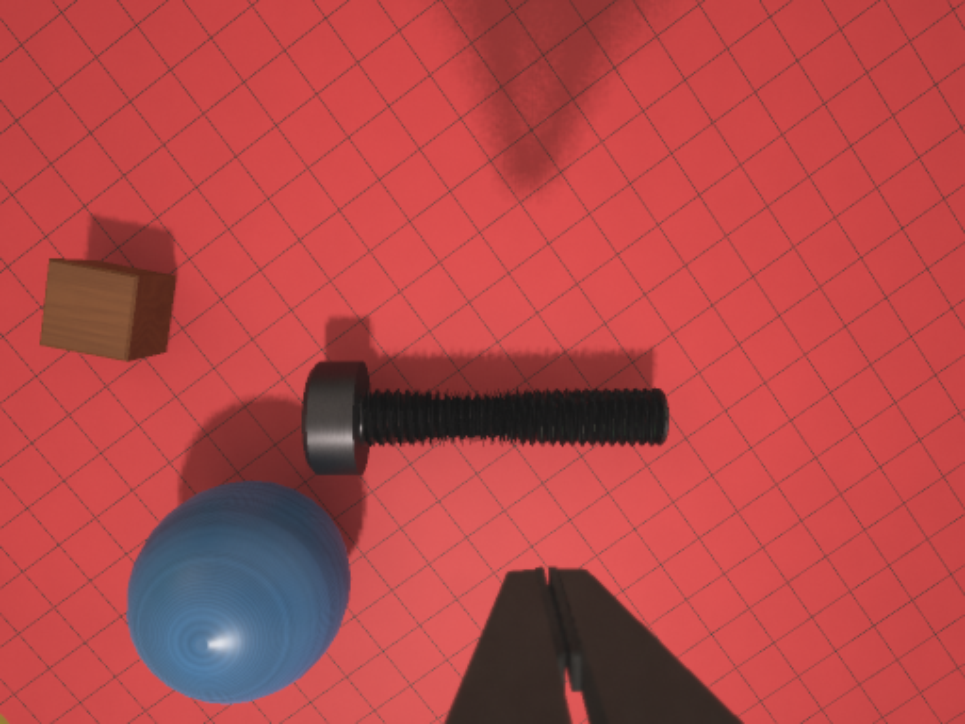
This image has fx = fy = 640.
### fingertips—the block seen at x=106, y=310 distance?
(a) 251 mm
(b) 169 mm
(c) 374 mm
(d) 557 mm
b

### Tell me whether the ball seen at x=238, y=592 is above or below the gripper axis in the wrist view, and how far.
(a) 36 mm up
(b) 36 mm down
b

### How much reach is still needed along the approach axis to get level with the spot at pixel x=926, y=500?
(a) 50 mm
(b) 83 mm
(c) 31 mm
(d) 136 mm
d

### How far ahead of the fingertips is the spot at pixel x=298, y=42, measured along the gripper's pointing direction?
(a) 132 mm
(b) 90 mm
a

